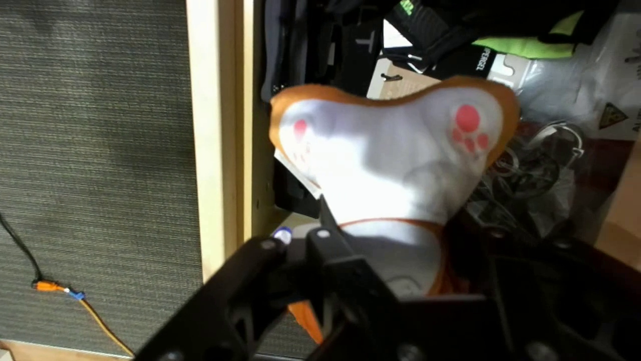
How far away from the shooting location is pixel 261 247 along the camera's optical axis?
0.12 metres

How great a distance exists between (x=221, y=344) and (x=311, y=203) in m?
0.28

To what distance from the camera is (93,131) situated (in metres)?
1.01

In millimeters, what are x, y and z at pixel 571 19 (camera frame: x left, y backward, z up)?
(-175, -259, 114)

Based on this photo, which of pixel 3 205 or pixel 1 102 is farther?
pixel 3 205

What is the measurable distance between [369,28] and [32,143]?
115.3 centimetres

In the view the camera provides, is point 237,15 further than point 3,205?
No

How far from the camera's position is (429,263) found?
0.13 m

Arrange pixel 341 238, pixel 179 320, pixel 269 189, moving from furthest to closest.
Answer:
pixel 269 189, pixel 341 238, pixel 179 320

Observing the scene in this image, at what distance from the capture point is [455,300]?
0.318 ft

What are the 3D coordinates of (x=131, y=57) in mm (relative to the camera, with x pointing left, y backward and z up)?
(477, -919, 309)

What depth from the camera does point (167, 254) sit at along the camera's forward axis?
1.15 m

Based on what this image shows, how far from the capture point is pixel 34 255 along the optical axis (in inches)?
47.32

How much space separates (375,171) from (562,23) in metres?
0.22

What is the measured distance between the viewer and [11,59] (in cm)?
95.0

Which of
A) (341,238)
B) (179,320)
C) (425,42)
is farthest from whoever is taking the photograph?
(425,42)

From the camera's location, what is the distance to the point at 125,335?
130.3 cm

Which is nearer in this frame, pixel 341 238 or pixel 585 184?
pixel 341 238

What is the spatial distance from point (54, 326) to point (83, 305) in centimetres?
17.6

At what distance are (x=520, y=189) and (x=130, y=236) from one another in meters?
1.14

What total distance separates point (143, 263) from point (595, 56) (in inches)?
48.81

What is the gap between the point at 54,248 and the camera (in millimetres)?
1182

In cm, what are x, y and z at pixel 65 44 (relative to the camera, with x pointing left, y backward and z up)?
(64.2, -91.9, 34.1)
